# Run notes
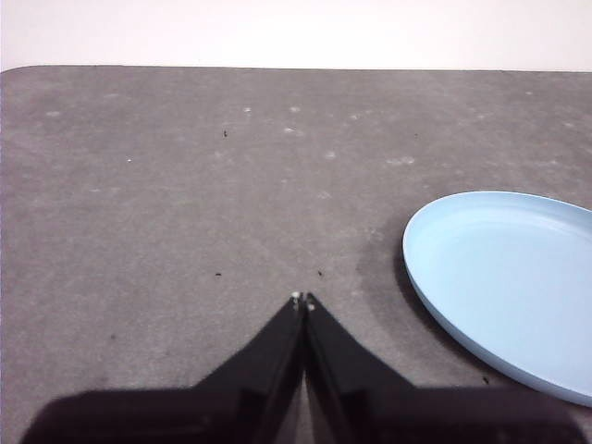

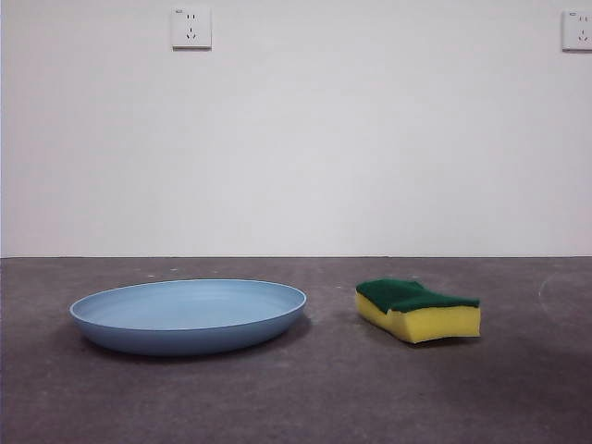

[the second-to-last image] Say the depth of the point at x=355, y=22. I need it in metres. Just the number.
0.706
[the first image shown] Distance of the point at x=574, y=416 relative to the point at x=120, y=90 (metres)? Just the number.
0.613
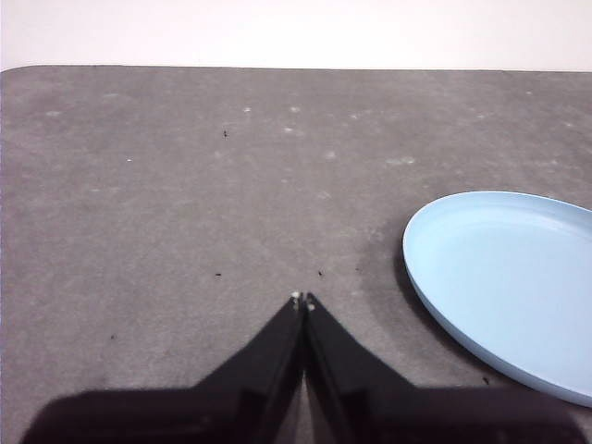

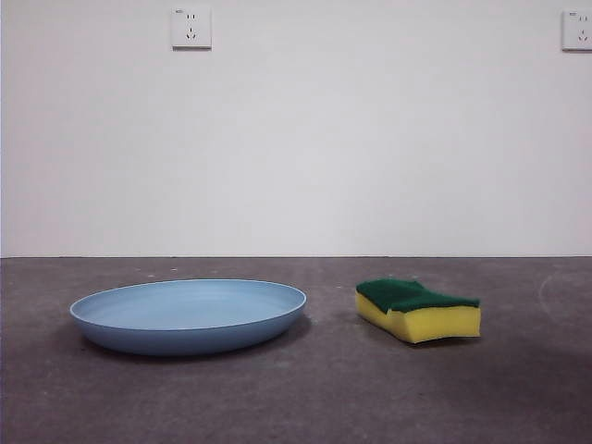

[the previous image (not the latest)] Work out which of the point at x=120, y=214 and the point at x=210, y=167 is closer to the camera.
point at x=120, y=214
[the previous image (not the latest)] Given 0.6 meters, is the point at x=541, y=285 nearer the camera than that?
yes
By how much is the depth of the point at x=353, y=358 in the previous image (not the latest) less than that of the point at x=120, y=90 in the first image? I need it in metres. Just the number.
0.499
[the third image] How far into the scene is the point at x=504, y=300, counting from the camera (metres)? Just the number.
0.288
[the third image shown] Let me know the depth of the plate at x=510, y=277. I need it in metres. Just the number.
0.307
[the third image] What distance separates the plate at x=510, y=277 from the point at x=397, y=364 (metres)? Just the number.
0.122
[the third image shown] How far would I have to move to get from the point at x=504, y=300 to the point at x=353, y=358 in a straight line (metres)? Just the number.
0.236
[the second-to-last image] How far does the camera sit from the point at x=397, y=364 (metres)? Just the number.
0.245
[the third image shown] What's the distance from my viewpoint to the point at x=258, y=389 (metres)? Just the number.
0.077
